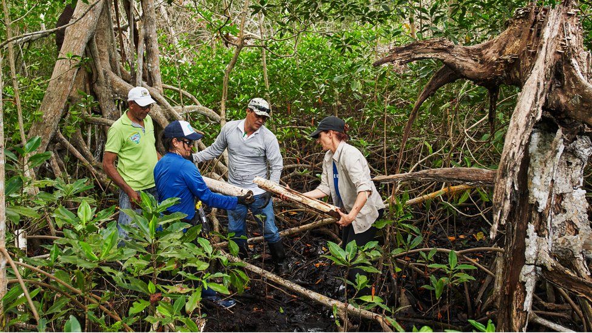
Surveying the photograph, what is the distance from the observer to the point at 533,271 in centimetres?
243

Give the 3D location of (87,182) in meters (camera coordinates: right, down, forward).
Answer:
(-2.19, 0.17, 5.60)

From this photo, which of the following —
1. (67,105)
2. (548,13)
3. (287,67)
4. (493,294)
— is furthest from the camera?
(287,67)

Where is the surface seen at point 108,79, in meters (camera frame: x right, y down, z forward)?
(-1.89, -0.88, 5.38)

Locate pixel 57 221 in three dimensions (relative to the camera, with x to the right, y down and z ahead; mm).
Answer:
(-1255, 291, 2809)

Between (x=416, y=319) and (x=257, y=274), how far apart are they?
132cm

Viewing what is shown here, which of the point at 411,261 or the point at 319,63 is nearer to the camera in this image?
the point at 411,261

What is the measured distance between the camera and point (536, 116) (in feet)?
7.25

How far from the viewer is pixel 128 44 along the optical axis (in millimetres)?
9172

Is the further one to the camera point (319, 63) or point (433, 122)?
point (319, 63)

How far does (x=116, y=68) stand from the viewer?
5.64m

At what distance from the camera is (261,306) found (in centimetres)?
426

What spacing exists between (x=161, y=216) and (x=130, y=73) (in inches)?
115

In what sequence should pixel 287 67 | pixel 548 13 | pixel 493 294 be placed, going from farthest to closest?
pixel 287 67, pixel 493 294, pixel 548 13

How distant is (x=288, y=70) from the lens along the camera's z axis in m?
6.82

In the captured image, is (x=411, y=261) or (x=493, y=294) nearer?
(x=493, y=294)

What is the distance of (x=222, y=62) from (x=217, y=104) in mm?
1369

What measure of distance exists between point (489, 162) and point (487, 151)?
0.29 metres

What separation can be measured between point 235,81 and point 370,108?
197 centimetres

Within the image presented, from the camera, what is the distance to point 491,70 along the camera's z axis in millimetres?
2891

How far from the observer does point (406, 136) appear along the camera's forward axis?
3449 mm

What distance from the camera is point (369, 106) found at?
588cm

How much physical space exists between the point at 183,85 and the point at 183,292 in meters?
4.91
